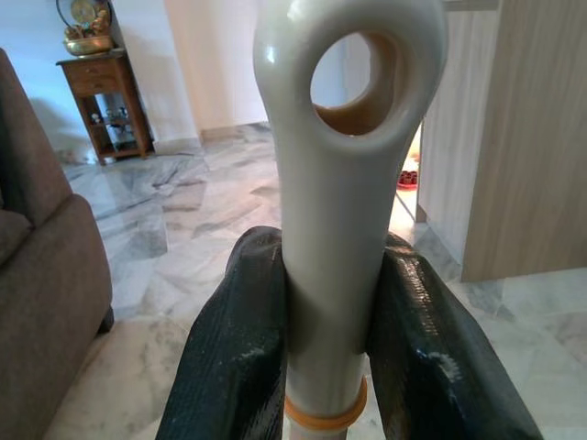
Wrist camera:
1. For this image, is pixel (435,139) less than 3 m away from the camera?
yes
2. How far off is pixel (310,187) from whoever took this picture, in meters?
approx. 0.062 m
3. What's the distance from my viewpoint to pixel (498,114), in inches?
approx. 35.8 in
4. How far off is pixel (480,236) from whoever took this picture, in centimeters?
approx. 109.1 cm
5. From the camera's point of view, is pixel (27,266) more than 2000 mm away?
no
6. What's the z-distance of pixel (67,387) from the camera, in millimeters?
approx. 904 mm
